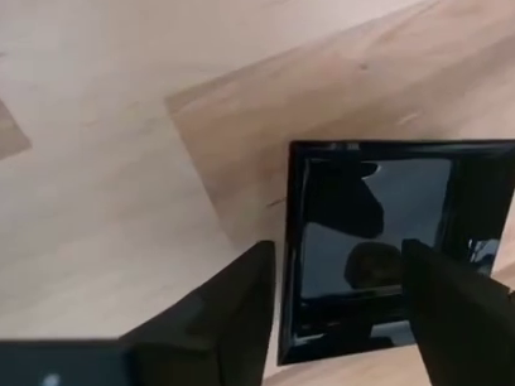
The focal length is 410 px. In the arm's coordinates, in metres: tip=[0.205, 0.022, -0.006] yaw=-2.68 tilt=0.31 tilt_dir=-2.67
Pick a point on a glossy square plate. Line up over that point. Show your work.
Glossy square plate: pixel (403, 232)
Spot straight below the gripper: (341, 261)
Offset right in the image ~ 0.013 m
Offset up in the image ~ 0.010 m
Image right, in the arm's axes = (cos(yaw), sin(yaw)) = (cos(-2.68), sin(-2.68)) = (-0.895, -0.445)
Image up, in the arm's axes = (-sin(yaw), cos(yaw)) = (0.445, -0.895)
Move = offset right * image right + offset up * image up = 0.013 * (-0.895, -0.445) + 0.010 * (0.445, -0.895) = (-0.007, -0.015) m
Goal = tip + move = (0.205, 0.022) + (-0.007, -0.015) = (0.198, 0.007) m
Distance to move = sqrt((-0.007)**2 + (-0.015)**2) = 0.017 m
Lined up already (within 0.02 m)? 0.017 < 0.02, so yes
